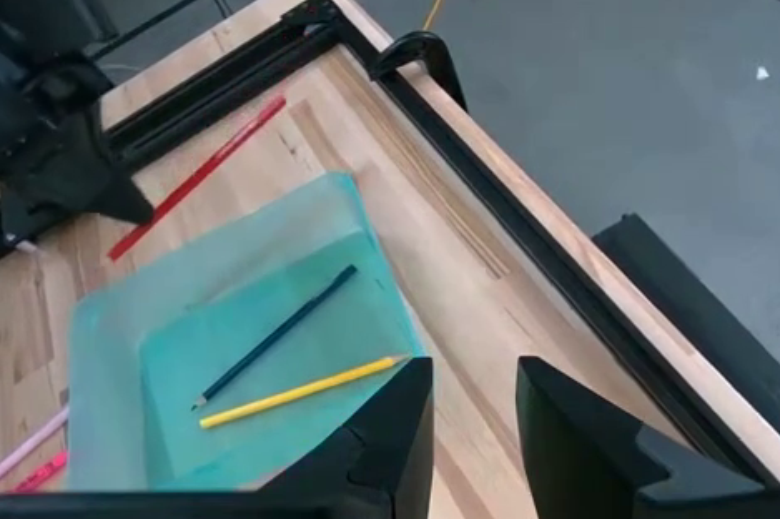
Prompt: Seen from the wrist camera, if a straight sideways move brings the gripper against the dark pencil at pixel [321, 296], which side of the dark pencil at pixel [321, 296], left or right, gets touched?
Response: right

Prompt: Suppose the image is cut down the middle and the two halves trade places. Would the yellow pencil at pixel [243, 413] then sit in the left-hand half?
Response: no

